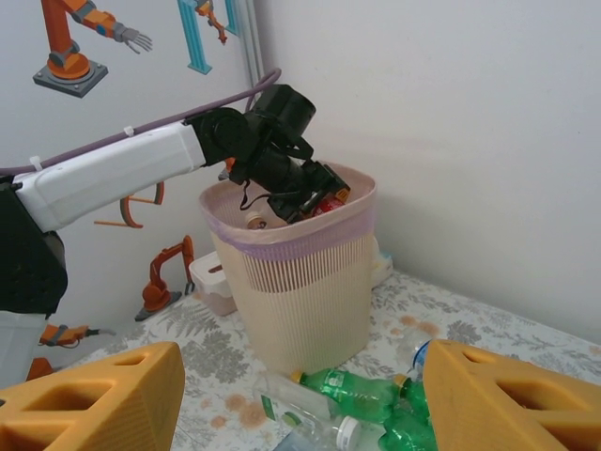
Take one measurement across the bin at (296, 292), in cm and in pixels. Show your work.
Real span ~ 23.5 cm
Opposite edges: (229, 285), (375, 254)
Span in the image = sqrt((375 - 229)**2 + (285 - 254)**2) = 149 px
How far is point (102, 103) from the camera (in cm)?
71.5
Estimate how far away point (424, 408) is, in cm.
49.5
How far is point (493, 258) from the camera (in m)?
0.728
